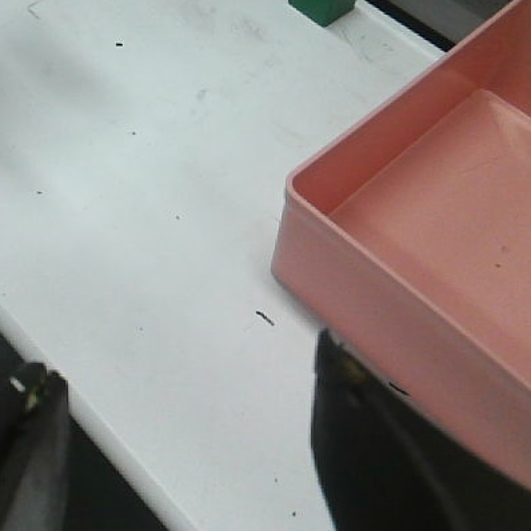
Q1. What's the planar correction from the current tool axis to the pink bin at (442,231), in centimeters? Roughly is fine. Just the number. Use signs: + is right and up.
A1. [+20, -11]

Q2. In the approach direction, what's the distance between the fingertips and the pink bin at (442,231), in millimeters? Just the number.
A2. 377

